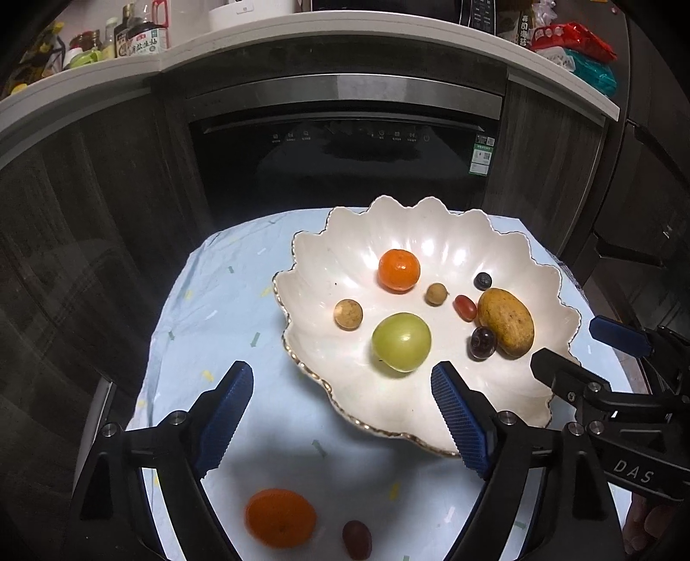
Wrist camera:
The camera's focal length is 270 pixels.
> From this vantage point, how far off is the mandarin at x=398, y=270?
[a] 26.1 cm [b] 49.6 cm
[a]
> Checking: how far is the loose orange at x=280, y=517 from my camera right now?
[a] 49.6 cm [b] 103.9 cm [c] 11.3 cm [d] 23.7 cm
[c]
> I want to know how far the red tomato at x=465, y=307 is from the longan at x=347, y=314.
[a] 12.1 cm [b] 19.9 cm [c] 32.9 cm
[a]
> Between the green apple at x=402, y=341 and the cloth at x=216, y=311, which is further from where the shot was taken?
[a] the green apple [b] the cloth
[b]
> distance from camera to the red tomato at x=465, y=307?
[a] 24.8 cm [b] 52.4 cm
[a]
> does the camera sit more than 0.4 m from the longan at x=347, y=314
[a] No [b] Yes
[a]
